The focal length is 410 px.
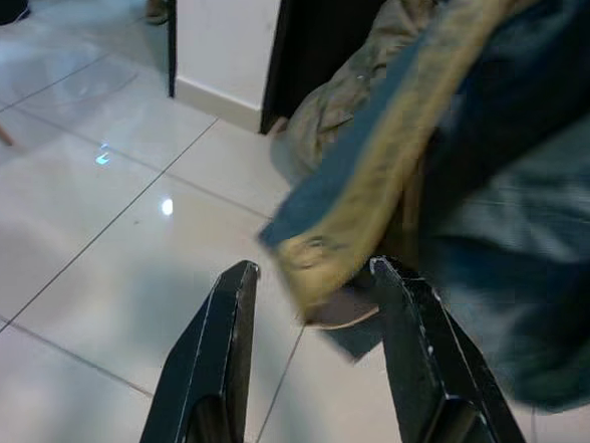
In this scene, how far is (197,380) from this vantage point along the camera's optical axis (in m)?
0.068

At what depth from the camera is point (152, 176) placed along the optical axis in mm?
1161

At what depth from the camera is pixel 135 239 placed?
101.0cm

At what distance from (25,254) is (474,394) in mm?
1074

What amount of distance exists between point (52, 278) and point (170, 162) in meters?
0.465

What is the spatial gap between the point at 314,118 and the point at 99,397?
817 mm

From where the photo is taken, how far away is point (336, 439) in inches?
32.88

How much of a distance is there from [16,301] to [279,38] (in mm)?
916

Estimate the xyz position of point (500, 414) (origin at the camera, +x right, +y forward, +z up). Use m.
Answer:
(0.032, 0.064, -0.030)

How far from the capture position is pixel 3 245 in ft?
3.042

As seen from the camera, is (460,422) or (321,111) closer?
(460,422)

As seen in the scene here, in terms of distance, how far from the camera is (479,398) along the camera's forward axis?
0.216ft

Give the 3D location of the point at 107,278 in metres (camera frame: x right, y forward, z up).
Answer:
(-0.428, 0.932, -0.131)

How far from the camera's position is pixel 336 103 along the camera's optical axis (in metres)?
1.053

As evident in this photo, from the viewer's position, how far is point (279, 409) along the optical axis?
847 millimetres

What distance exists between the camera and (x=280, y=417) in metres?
0.838

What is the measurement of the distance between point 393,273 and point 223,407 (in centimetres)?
4.9

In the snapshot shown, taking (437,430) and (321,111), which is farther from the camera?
(321,111)

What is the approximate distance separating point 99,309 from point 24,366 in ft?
0.546

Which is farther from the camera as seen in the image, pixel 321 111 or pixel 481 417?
pixel 321 111

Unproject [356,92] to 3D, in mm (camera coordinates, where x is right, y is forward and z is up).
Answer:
(153, 1016, 318)
